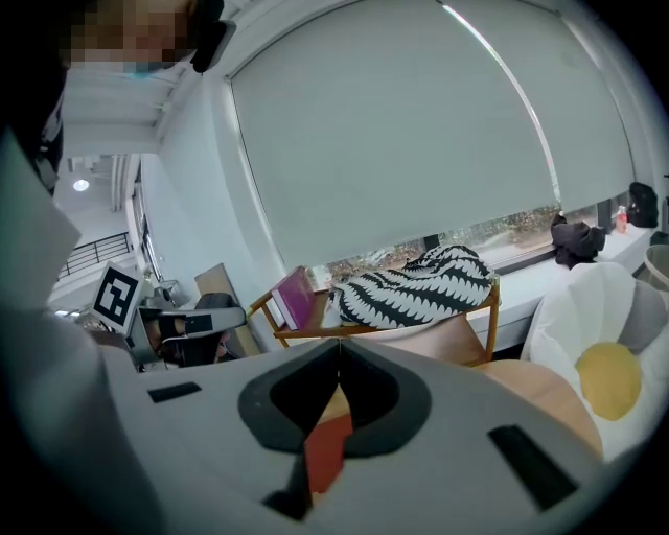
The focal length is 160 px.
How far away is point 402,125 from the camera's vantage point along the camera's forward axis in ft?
1.89

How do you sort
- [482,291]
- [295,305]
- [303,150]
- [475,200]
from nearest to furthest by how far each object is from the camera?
[482,291] < [295,305] < [475,200] < [303,150]

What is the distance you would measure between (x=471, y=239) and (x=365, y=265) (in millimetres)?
719

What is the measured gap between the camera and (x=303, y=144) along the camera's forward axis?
29.52 inches

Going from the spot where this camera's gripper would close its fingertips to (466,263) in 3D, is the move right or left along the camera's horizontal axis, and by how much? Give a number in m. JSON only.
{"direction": "right", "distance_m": 0.289}

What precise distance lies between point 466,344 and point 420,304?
33.8 cm

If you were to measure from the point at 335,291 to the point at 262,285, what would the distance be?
571 millimetres

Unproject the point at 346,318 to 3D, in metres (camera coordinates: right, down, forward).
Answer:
(0.019, 0.146, 0.404)

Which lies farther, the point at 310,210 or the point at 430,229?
the point at 310,210

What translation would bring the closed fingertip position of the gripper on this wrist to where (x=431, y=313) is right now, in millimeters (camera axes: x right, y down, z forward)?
(188, 48, 171)

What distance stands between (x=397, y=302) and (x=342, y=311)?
0.15m

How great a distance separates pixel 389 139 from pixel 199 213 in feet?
4.42

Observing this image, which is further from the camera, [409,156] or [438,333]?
[409,156]

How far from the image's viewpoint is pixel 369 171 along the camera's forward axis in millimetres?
700

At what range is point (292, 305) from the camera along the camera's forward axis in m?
0.49

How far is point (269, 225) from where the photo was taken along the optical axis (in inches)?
38.73

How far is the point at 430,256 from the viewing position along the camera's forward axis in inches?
17.91

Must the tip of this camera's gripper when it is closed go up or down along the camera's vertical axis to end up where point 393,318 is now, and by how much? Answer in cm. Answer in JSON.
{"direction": "down", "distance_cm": 6.1}

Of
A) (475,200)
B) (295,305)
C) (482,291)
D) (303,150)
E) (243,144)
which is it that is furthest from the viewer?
(243,144)

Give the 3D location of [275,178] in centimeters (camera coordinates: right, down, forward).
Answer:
(-39.4, -52.5, 86.5)

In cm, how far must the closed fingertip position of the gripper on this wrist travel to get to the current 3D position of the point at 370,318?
25.0

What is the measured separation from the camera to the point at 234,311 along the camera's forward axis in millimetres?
165

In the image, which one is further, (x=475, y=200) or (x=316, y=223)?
(x=316, y=223)

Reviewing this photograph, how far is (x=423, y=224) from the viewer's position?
2.280 feet

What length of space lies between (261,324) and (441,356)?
1.06 m

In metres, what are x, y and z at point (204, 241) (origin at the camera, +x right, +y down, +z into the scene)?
(-1.041, -0.164, 0.994)

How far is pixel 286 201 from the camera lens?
89.0 centimetres
